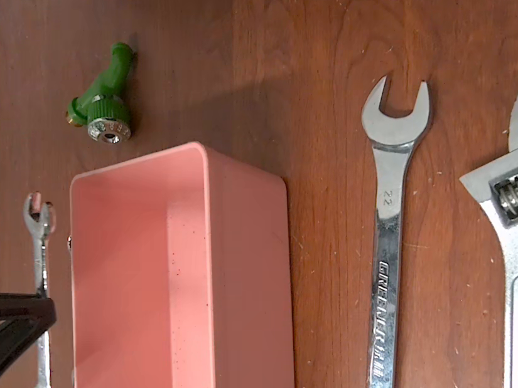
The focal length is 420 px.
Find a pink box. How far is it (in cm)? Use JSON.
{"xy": [182, 325], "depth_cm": 36.9}
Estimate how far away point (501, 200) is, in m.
0.208
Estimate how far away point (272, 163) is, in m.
0.310
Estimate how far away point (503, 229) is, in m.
0.209
